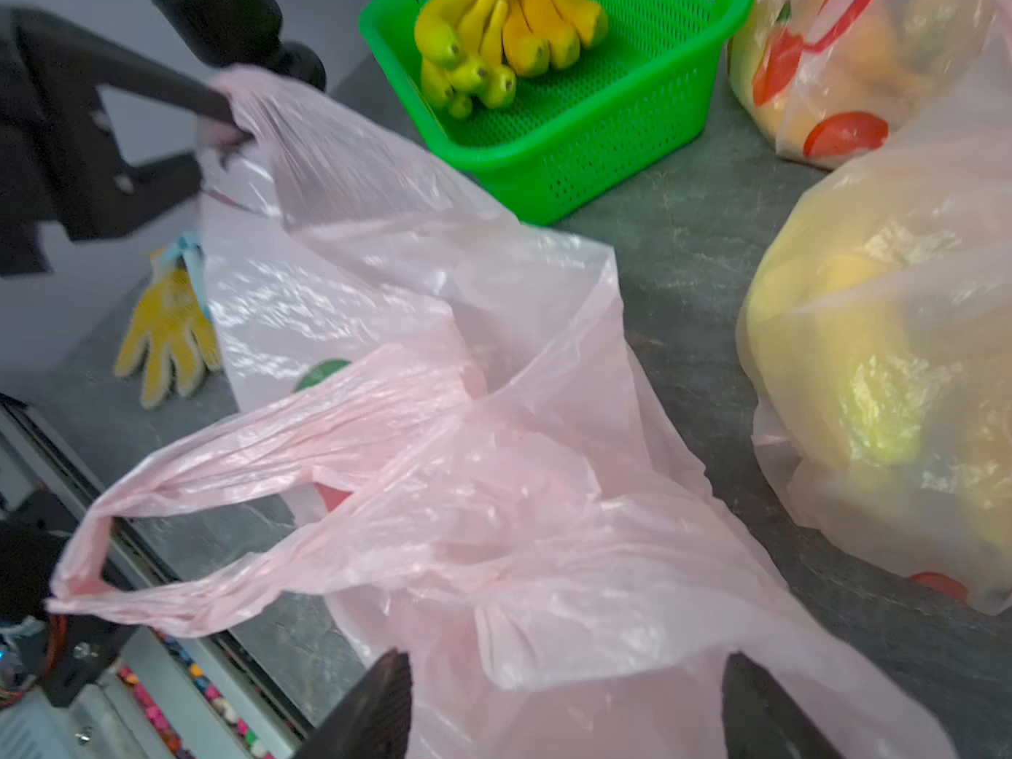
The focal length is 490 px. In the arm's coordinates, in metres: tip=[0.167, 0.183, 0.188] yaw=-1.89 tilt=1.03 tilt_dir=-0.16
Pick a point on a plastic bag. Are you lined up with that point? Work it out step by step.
Plastic bag: pixel (974, 276)
Going straight down, the gripper lands at: (656, 712)
Offset right in the picture ≈ 0.139 m
Offset up in the picture ≈ 0.126 m
Picture right, in the arm's axes = (cos(yaw), sin(yaw)) = (cos(-1.89), sin(-1.89)) = (-0.314, -0.949)
Picture up, in the arm's axes = (-sin(yaw), cos(yaw)) = (0.949, -0.314)
Move = offset right × picture right + offset up × picture up = 0.139 × (-0.314, -0.949) + 0.126 × (0.949, -0.314) = (0.076, -0.171) m
Target = tip + move = (0.167, 0.183) + (0.076, -0.171) = (0.243, 0.012) m
Length of the move = √(0.076² + (-0.171)²) = 0.187 m
Lined up (within 0.02 m)? 0.187 ≥ 0.02, so no
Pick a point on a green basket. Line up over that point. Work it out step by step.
Green basket: pixel (604, 115)
Going straight down, the gripper lands at: (656, 712)
Offset right in the picture ≈ 0.003 m
Offset up in the picture ≈ 0.343 m
Picture right, in the arm's axes = (cos(yaw), sin(yaw)) = (cos(-1.89), sin(-1.89)) = (-0.314, -0.949)
Picture up, in the arm's axes = (-sin(yaw), cos(yaw)) = (0.949, -0.314)
Move = offset right × picture right + offset up × picture up = 0.003 × (-0.314, -0.949) + 0.343 × (0.949, -0.314) = (0.325, -0.111) m
Target = tip + move = (0.167, 0.183) + (0.325, -0.111) = (0.492, 0.072) m
Length of the move = √(0.325² + (-0.111)²) = 0.343 m
Already lined up (within 0.02 m)? 0.343 ≥ 0.02, so no
